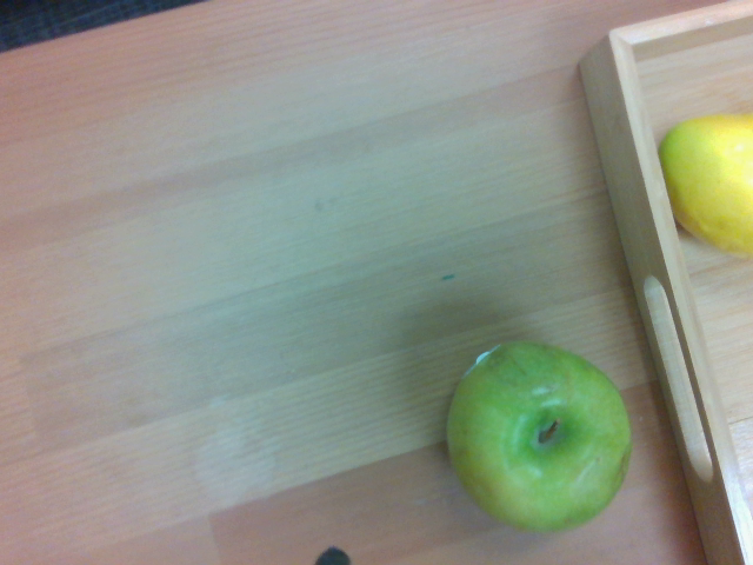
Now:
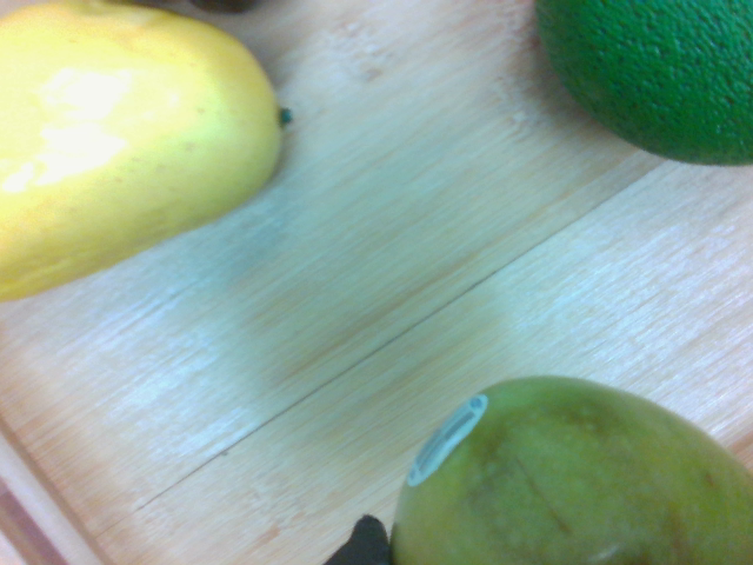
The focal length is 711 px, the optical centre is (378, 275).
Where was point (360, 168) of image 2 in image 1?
out of view
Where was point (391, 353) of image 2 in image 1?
out of view
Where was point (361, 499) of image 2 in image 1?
out of view
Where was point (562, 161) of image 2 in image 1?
out of view
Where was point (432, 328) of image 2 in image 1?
out of view
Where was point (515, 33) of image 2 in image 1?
out of view
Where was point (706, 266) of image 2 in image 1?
out of view
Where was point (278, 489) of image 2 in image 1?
out of view
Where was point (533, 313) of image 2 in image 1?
out of view
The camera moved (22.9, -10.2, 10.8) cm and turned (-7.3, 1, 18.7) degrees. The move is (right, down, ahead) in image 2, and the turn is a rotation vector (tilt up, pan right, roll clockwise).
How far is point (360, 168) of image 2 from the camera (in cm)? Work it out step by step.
Same point in image 1: out of view, so can't triangulate
Estimated depth ≈ 21.1 cm
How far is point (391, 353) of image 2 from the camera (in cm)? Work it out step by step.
Same point in image 1: out of view, so can't triangulate
Estimated depth ≈ 21.6 cm
